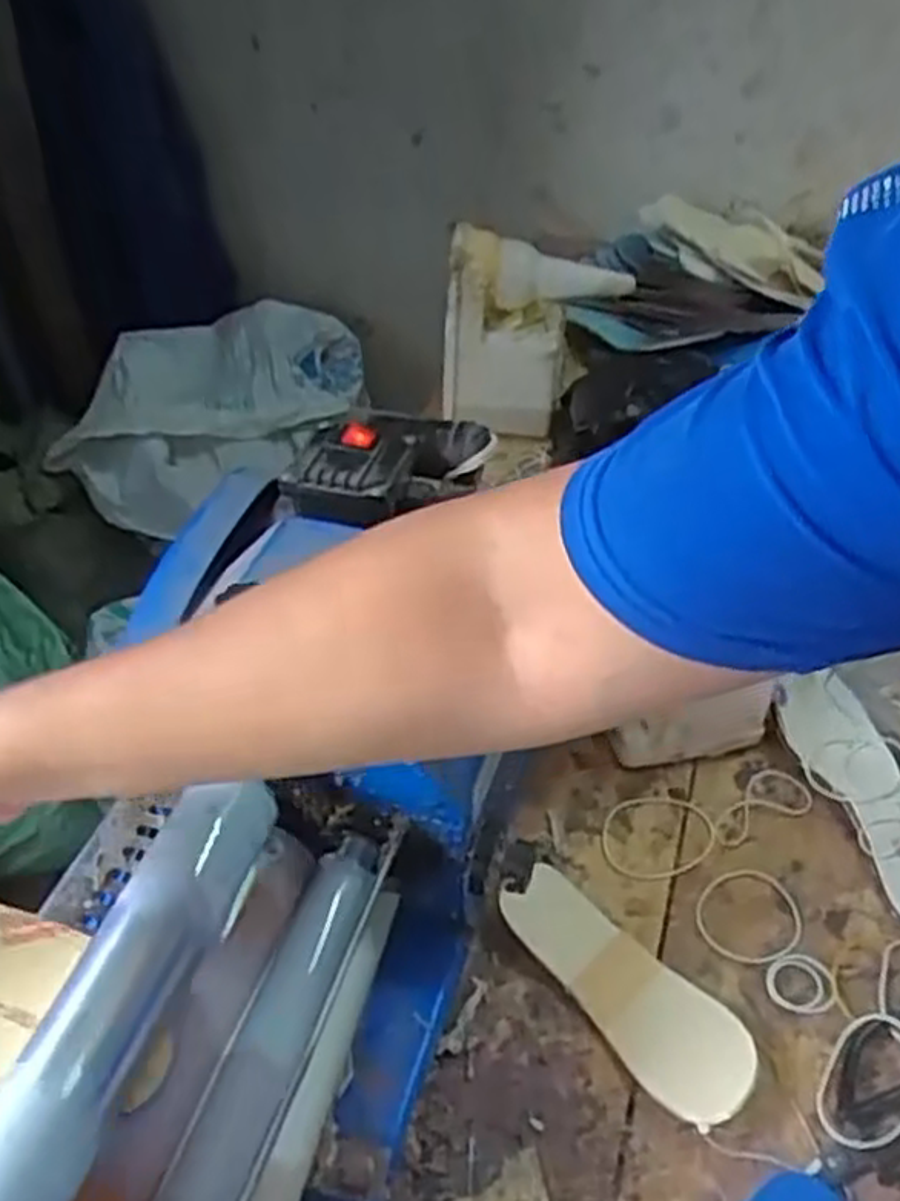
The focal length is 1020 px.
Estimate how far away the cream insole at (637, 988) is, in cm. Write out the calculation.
Endpoints: (501, 890), (731, 1118)
True size ≈ 20.3 cm
Apparent size = √((731 - 501)² + (1118 - 890)²) = 324 px
Depth = focal length × true size / apparent size = 1020 × 20.3 / 324 = 63.9 cm
